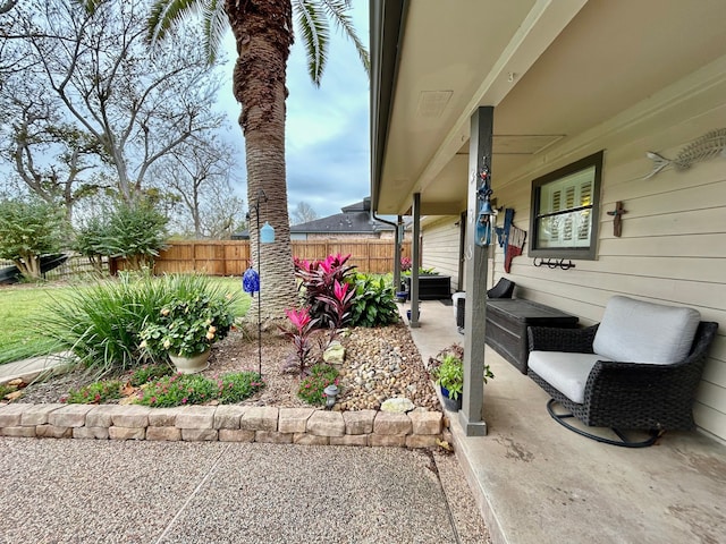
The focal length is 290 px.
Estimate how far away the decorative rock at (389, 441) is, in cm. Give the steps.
Endpoints: (369, 439), (405, 442)
Physical span ≈ 25.8 cm
Span in pixels = sqrt((405 - 369)^2 + (442 - 439)^2) = 36 px
Distance = focal length * physical span / span in pixels = 290 * 25.8 / 36 = 207.8 cm
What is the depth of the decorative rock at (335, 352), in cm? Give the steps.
Endpoints: (334, 340), (334, 364)
Physical span ≈ 26.5 cm
Span in pixels = 364 - 340 = 24 px
Distance = focal length * physical span / span in pixels = 290 * 26.5 / 24 = 320.2 cm
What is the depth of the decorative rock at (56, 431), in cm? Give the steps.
Endpoints: (35, 430), (72, 431)
Physical span ≈ 28.5 cm
Span in pixels = sqrt((72 - 35)^2 + (431 - 430)^2) = 37 px
Distance = focal length * physical span / span in pixels = 290 * 28.5 / 37 = 223.4 cm
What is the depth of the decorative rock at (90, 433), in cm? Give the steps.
Endpoints: (72, 432), (108, 433)
Physical span ≈ 28.0 cm
Span in pixels = sqrt((108 - 72)^2 + (433 - 432)^2) = 36 px
Distance = focal length * physical span / span in pixels = 290 * 28.0 / 36 = 225.6 cm
